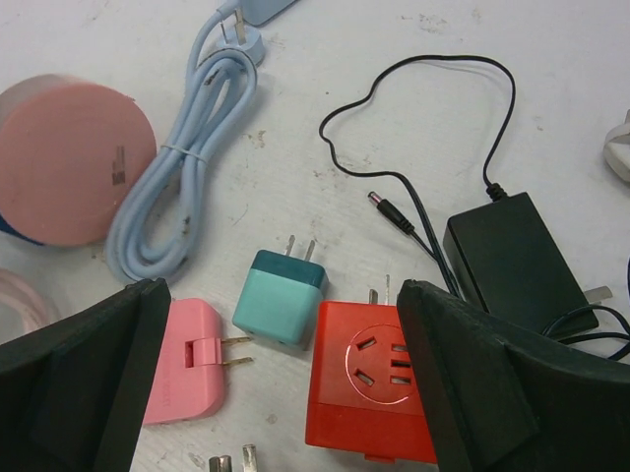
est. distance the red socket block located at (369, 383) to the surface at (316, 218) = 4.9 inches
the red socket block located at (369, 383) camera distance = 6.7 inches
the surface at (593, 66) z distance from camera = 11.5 inches
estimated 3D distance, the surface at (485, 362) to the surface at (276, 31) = 13.1 inches
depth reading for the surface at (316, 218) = 10.7 inches
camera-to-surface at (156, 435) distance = 9.0 inches
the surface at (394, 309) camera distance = 7.2 inches
